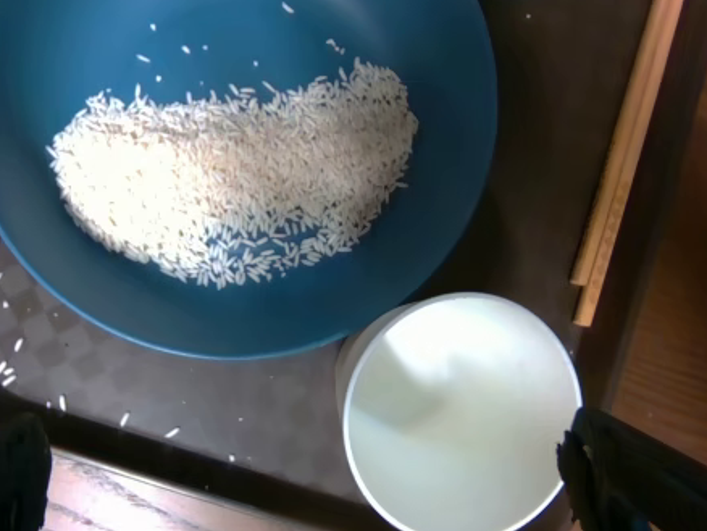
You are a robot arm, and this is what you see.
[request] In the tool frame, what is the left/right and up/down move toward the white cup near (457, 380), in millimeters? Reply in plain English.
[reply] To line the gripper up with the white cup near (457, 380) in its own frame, it should move 72 millimeters to the right and 75 millimeters down.
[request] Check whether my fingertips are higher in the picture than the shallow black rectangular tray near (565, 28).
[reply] No.
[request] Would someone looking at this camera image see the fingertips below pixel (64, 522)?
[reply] No.
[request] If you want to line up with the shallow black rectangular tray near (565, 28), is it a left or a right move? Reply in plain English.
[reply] With the gripper as reference, the shallow black rectangular tray near (565, 28) sits to the right.
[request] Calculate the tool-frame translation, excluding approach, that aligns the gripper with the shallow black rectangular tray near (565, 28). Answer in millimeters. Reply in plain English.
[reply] In the gripper's own frame, pointing the fingers straight at the shallow black rectangular tray near (565, 28) calls for a shift of 133 millimeters to the right and 72 millimeters up.
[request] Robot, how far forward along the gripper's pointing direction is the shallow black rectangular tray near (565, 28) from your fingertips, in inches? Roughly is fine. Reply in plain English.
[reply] Along the gripper's pointing direction, the shallow black rectangular tray near (565, 28) lies ahead of the fingertips by 8 inches.
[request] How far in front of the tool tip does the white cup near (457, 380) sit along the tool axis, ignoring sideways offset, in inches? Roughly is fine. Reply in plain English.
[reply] Along where the gripper points, the separation between its tips and the white cup near (457, 380) is 5 inches.
